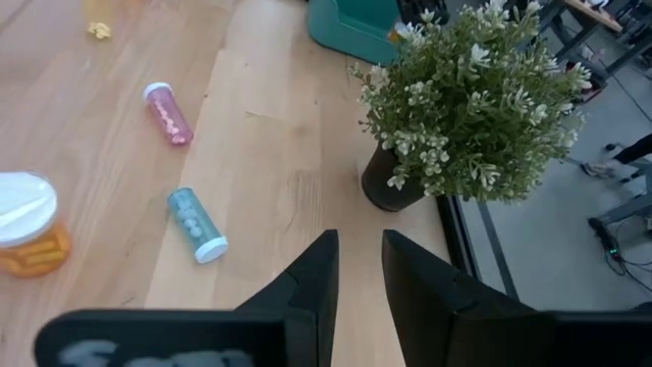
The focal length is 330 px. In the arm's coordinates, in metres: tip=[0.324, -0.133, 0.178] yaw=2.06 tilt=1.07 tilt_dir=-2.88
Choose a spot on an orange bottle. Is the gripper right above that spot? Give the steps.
Orange bottle: pixel (28, 204)
Going straight down, the gripper lands at: (245, 353)
Gap right in the image ≈ -0.147 m
Gap up in the image ≈ 0.052 m
Image right, in the arm's axes = (cos(yaw), sin(yaw)) = (cos(2.06), sin(2.06)) = (-0.470, 0.883)
Image up, in the arm's axes = (-sin(yaw), cos(yaw)) = (-0.883, -0.470)
Move = gap right × image right + gap up × image up = -0.147 × (-0.470, 0.883) + 0.052 × (-0.883, -0.470) = (0.023, -0.154) m
Target = tip + move = (0.324, -0.133) + (0.023, -0.154) = (0.347, -0.287) m
Length of the move = √(0.023² + (-0.154)²) = 0.156 m
Lined up (within 0.02 m)? 0.156 ≥ 0.02, so no
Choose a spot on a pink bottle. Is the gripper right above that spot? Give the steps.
Pink bottle: pixel (157, 95)
Going straight down, the gripper lands at: (245, 353)
Gap right in the image ≈ -0.127 m
Gap up in the image ≈ 0.211 m
Image right, in the arm's axes = (cos(yaw), sin(yaw)) = (cos(2.06), sin(2.06)) = (-0.470, 0.883)
Image up, in the arm's axes = (-sin(yaw), cos(yaw)) = (-0.883, -0.470)
Move = gap right × image right + gap up × image up = -0.127 × (-0.470, 0.883) + 0.211 × (-0.883, -0.470) = (-0.127, -0.211) m
Target = tip + move = (0.324, -0.133) + (-0.127, -0.211) = (0.197, -0.344) m
Length of the move = √((-0.127)² + (-0.211)²) = 0.246 m
Lined up (within 0.02 m)? 0.246 ≥ 0.02, so no
